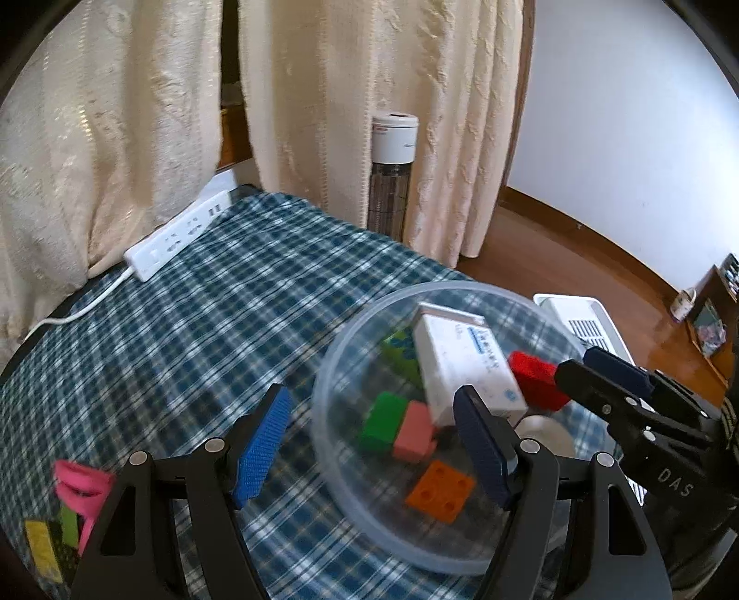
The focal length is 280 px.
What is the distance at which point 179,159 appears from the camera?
0.798 feet

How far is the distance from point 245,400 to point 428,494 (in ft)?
0.479

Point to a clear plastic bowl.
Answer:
[342, 370]

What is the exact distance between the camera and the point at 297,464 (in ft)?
0.549

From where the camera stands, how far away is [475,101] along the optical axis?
2.530ft

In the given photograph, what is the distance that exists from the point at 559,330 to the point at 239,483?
25.6cm

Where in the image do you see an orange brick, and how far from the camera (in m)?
(441, 490), 0.140 m

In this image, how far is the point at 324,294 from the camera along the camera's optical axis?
273 millimetres

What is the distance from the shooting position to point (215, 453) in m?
0.066

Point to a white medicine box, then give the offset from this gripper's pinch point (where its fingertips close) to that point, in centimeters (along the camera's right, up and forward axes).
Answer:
[466,370], offset (6.1, -0.2, 4.2)

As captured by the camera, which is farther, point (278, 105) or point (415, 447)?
point (278, 105)

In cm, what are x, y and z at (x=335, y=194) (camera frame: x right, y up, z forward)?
(-6.7, 22.4, 50.1)

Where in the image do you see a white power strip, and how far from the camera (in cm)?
(178,235), 31.5 cm

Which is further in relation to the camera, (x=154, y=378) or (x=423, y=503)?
(x=154, y=378)

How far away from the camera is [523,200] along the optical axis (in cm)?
209.7

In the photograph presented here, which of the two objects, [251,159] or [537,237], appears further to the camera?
[537,237]

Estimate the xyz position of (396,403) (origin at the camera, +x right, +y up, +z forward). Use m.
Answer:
(0.015, -0.056, 0.169)

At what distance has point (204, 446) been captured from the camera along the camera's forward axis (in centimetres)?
6.8

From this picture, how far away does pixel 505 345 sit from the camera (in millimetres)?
239

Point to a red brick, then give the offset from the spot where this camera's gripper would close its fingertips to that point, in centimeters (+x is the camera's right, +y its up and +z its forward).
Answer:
(535,379), offset (12.1, -1.4, 5.1)

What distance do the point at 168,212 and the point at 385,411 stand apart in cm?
35.0

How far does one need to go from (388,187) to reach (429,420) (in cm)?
52.9
